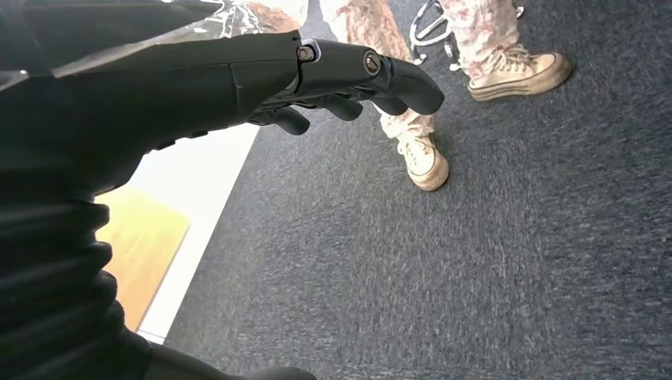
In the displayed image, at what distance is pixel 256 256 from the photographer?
1.366m

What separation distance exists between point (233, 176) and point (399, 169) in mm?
1277

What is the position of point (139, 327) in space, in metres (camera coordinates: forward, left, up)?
(1.574, 0.909, -0.624)

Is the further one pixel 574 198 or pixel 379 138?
pixel 379 138

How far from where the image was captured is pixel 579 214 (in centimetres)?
60.5

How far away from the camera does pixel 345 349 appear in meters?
0.817

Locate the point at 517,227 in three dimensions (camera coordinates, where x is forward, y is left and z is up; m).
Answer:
(0.673, -0.356, -0.069)

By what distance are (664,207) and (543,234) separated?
0.172 meters

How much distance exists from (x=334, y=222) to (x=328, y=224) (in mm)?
27

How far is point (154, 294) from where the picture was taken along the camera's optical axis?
5.381 feet

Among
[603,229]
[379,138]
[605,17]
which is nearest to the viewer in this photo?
[603,229]

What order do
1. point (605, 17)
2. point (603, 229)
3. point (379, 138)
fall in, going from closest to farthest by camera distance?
point (603, 229)
point (605, 17)
point (379, 138)

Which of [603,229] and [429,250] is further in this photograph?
[429,250]

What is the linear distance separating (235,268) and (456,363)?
105.0 cm

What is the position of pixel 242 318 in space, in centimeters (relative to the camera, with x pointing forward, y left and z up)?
(120.8, 33.0, -44.5)

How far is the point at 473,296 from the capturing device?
0.662 meters

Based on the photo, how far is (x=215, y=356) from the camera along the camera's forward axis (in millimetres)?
1204

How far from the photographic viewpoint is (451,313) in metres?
0.677

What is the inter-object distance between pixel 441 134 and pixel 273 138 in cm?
118.3

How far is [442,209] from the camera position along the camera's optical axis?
834mm

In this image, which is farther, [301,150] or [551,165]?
[301,150]

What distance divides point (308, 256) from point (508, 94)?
745 millimetres

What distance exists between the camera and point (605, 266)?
535mm
